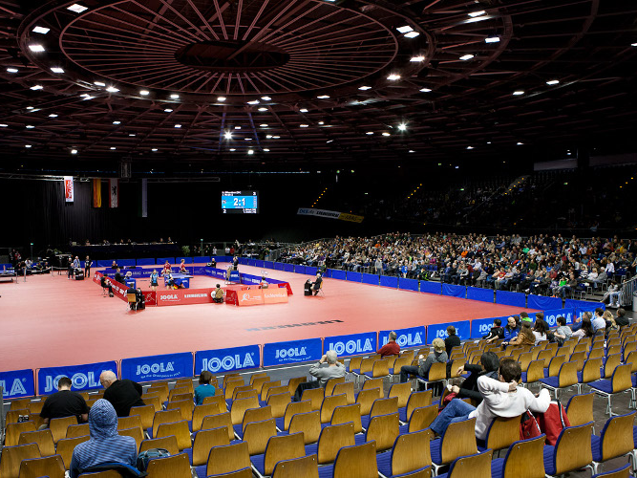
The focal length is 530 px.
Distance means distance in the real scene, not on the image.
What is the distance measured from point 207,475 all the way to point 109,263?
4733 centimetres

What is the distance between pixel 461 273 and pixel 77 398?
25225 millimetres

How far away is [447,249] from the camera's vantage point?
120ft

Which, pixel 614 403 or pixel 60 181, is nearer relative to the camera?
pixel 614 403

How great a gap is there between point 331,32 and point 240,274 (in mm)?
23421

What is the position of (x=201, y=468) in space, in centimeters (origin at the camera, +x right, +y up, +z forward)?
(-138, -273, 639)

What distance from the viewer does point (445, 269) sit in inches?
1259

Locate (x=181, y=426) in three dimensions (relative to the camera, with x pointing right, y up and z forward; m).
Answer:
(-1.81, -2.49, 7.14)

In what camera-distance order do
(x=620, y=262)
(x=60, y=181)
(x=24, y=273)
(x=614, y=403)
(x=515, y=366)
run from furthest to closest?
(x=60, y=181) → (x=24, y=273) → (x=620, y=262) → (x=614, y=403) → (x=515, y=366)

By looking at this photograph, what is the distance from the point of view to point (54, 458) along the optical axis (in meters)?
5.57

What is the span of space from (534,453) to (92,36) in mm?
16381

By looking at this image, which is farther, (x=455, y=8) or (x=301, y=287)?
(x=301, y=287)

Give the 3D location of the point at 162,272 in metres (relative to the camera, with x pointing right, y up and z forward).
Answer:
(-10.55, -2.30, 36.57)

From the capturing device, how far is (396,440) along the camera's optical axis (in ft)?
18.4

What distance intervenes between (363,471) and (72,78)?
19.6 meters

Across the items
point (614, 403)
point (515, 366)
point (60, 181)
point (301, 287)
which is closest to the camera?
point (515, 366)

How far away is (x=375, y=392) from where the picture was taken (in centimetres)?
877

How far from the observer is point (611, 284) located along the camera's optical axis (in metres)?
24.3

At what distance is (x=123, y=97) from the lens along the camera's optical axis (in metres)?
24.1

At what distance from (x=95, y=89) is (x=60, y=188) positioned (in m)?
34.6

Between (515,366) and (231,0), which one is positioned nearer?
(515,366)

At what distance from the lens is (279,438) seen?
6.03 meters

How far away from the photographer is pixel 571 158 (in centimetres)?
4350
